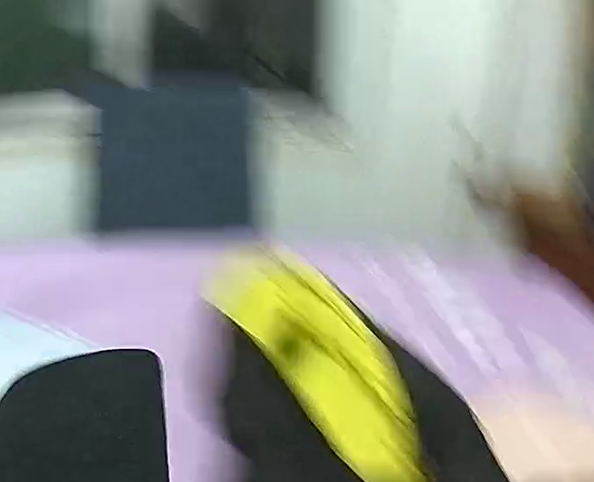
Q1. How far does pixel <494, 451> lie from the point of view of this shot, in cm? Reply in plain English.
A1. From the viewpoint of this photo, pixel <494, 451> is 34.4 cm away.

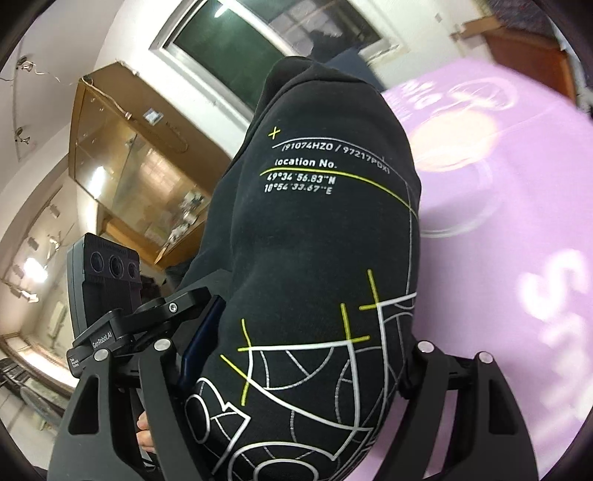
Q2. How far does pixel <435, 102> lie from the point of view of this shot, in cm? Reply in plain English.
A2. From the viewpoint of this photo, pixel <435, 102> is 30.2 cm away.

